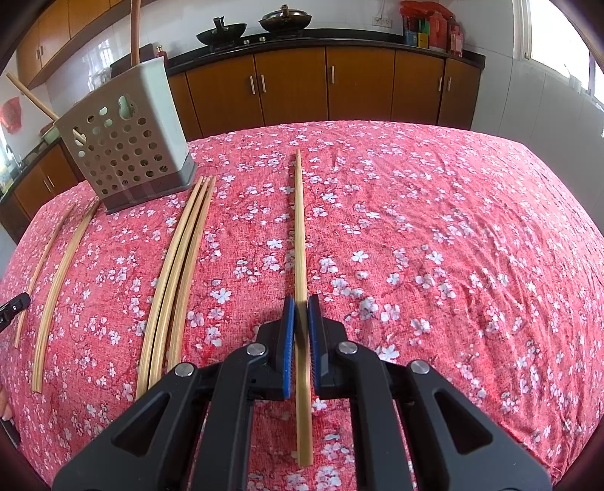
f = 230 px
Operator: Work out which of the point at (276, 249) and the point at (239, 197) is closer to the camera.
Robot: point at (276, 249)
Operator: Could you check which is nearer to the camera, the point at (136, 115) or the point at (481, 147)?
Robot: point at (136, 115)
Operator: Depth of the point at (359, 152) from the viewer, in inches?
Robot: 9.7
